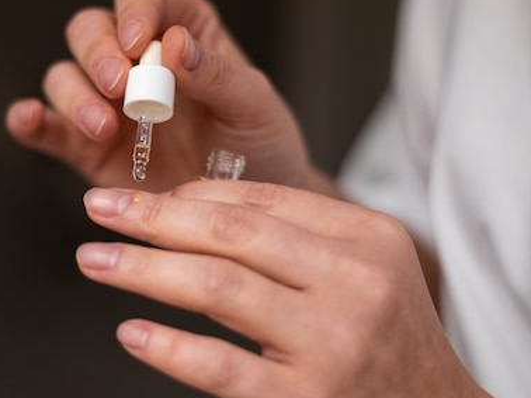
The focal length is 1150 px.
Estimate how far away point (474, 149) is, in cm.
47.8
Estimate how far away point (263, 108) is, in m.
0.451
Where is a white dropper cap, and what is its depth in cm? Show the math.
Pixel: (149, 87)
Endpoints: (148, 118), (152, 41)
Size in the image = √((152 − 148)² + (118 − 41)²) = 77 px
Real size ≈ 2.6 cm
Depth = focal length × real size / size in the image = 1150 × 2.6 / 77 = 38.8 cm
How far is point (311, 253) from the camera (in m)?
0.355
